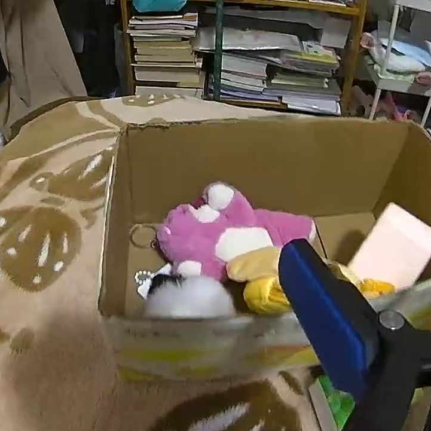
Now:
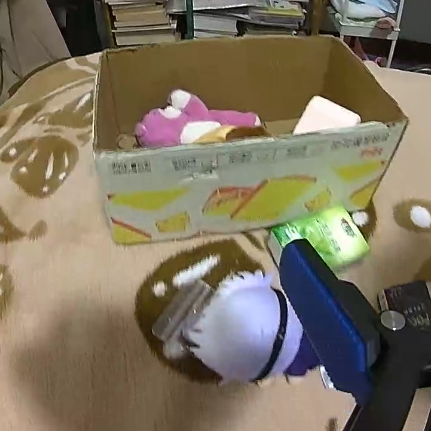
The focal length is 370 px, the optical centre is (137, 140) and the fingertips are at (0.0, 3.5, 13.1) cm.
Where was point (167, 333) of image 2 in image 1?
out of view
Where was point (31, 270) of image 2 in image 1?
[12, 390]
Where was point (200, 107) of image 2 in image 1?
[244, 208]
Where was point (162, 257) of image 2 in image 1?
[178, 399]
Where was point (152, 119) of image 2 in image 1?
[180, 220]
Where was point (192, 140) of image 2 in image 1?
[230, 257]
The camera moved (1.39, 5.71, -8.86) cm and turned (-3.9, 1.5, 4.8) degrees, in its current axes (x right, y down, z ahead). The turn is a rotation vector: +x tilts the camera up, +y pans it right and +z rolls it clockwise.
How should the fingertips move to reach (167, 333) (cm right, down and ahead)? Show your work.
In image 1: out of view, so can't triangulate
Estimated depth ≈ 24.1 cm
Right of the camera ≈ 2.2 cm
Down from the camera ≈ 14.0 cm
From the fingertips = (right, down, depth) - fingertips = (2.2, 14.0, 24.1) - (0.0, 3.5, 13.1) = (2.2, 10.5, 11.0) cm
Between the fingers? no
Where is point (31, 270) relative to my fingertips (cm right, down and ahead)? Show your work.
In image 1: (12, 390)
Lens distortion: too large to triangulate
Estimated depth ≈ 30.4 cm
Right of the camera ≈ -9.5 cm
Down from the camera ≈ 11.6 cm
From the fingertips = (right, down, depth) - fingertips = (-9.5, 11.6, 30.4) - (0.0, 3.5, 13.1) = (-9.5, 8.1, 17.3) cm
Between the fingers? no
